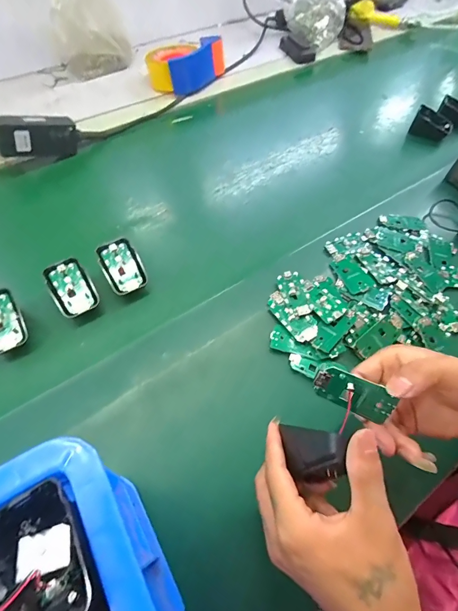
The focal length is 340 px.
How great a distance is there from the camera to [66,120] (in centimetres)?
54.1

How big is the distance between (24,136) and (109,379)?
1.333 feet

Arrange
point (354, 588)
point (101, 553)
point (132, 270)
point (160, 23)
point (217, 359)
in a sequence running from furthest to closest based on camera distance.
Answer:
point (160, 23)
point (132, 270)
point (217, 359)
point (354, 588)
point (101, 553)

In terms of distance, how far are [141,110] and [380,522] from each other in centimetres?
74.1

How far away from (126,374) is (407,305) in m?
0.34

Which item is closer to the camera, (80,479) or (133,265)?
(80,479)

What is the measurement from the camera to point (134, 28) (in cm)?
122.9

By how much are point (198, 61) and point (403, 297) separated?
60.5 cm

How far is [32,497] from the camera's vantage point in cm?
18.8

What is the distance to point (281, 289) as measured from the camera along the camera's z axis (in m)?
0.42

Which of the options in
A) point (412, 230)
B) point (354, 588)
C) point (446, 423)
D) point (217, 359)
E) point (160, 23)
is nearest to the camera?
point (354, 588)

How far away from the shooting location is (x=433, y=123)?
24.06 inches

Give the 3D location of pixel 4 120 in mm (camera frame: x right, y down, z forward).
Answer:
(-324, -266, 491)

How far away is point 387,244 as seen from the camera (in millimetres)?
476

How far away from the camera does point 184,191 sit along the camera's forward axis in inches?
39.55

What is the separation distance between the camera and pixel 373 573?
0.657 feet

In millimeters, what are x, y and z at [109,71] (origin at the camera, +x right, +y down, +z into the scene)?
(-259, -507, 736)

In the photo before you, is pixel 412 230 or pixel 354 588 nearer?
pixel 354 588

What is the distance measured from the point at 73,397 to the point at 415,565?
0.42 metres

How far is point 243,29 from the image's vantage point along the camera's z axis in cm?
86.5

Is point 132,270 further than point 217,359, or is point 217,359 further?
point 132,270

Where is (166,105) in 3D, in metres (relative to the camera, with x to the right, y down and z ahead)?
(-0.126, -0.401, 0.681)

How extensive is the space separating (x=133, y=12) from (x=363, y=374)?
1476 millimetres
